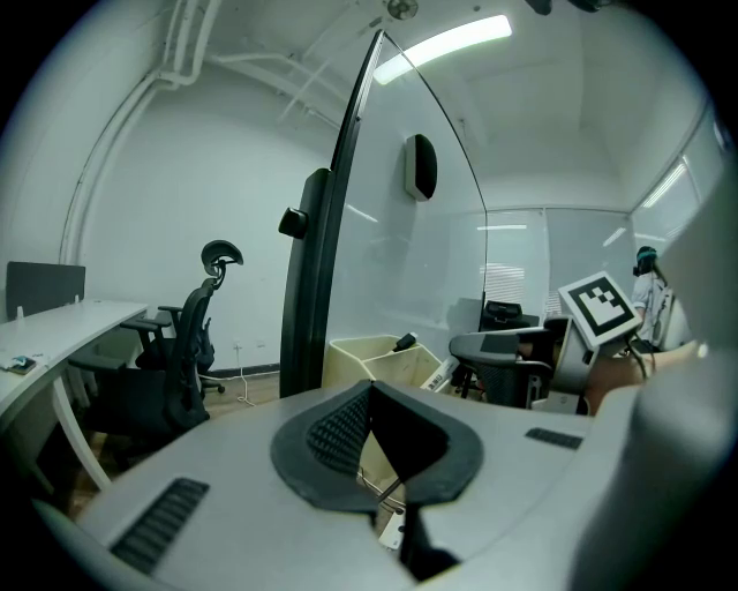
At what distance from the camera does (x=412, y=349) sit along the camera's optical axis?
208mm

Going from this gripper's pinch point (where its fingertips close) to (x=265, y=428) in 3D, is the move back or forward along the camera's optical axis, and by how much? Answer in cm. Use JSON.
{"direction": "back", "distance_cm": 5.9}

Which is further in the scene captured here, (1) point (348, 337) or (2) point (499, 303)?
(2) point (499, 303)

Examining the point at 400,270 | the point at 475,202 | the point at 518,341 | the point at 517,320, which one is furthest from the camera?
the point at 517,320

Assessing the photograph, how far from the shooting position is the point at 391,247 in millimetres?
241

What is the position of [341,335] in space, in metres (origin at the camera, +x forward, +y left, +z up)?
(0.190, 0.030, -0.045)

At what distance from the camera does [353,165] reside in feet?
0.573

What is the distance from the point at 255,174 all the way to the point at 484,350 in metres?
2.215

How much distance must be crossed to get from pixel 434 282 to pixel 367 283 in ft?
0.701

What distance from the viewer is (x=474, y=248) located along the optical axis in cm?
71.0

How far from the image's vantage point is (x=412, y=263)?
0.289 metres

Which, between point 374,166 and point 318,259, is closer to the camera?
point 318,259

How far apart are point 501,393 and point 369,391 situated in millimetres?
146

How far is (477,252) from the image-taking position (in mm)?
789

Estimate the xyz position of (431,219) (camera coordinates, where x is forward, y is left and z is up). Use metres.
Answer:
(0.337, -0.133, 0.158)

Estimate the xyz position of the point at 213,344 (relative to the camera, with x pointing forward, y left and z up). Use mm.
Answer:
(1362, 1536, -491)

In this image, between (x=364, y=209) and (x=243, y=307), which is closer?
(x=364, y=209)

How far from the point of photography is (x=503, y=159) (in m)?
1.841

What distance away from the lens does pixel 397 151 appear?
0.231 metres

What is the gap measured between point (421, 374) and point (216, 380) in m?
2.092

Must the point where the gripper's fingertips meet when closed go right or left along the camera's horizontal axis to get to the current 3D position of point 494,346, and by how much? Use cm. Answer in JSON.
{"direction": "right", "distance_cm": 11.3}

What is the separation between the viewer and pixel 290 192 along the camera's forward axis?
1.715 metres

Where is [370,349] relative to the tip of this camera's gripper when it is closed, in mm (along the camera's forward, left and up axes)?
(109, 5, -16)

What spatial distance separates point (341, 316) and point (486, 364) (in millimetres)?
160

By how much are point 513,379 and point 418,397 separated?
0.413 ft

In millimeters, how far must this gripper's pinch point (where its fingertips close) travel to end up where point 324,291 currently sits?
94

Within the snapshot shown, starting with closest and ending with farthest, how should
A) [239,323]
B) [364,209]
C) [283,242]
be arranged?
[364,209] → [239,323] → [283,242]
